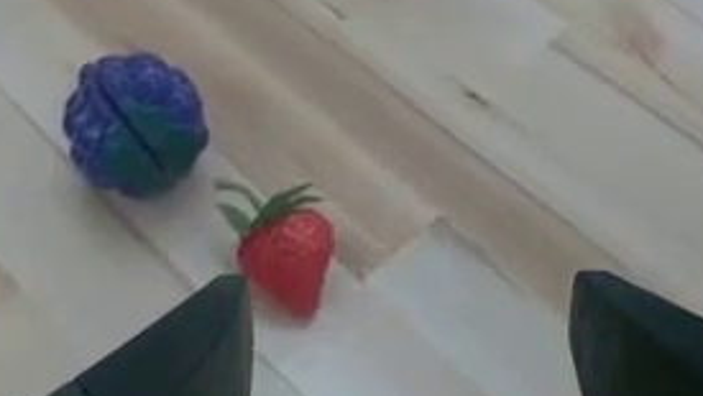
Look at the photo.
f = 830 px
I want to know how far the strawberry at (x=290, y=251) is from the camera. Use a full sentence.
Looking through the camera, the strawberry at (x=290, y=251) is about 270 mm away.
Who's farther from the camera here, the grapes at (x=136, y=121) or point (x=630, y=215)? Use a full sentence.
Of the grapes at (x=136, y=121) and point (x=630, y=215), the camera is farther from point (x=630, y=215).
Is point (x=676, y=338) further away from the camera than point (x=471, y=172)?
no
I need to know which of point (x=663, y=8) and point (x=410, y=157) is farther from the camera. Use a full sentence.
When point (x=663, y=8) and point (x=410, y=157) are compared by camera distance, the farther is point (x=663, y=8).
